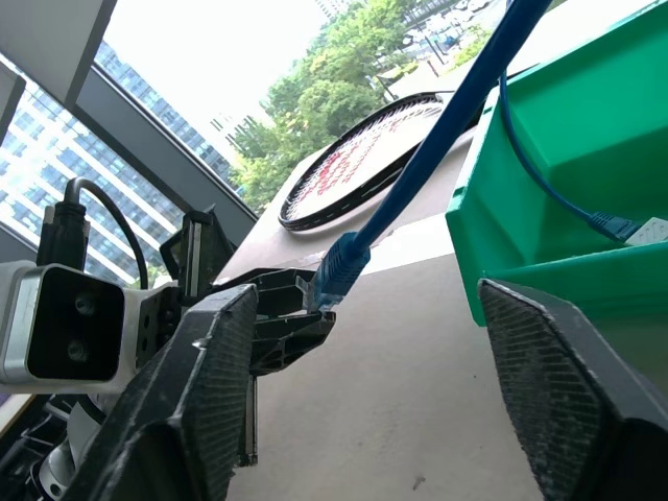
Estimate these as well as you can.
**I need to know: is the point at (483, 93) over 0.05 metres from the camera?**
yes

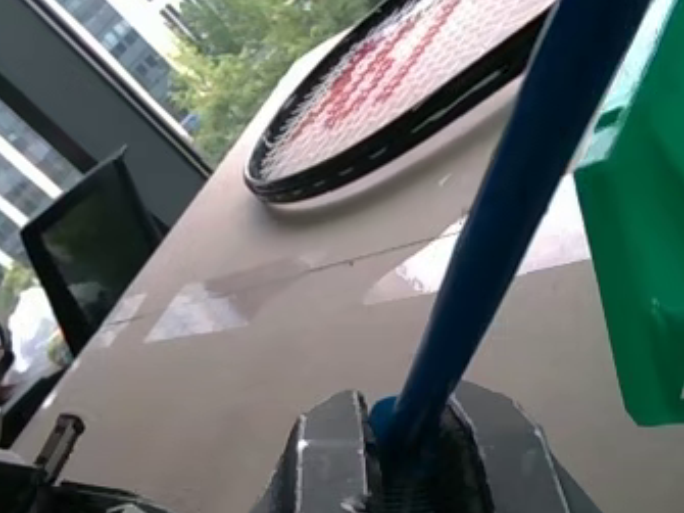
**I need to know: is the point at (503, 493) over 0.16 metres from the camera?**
no

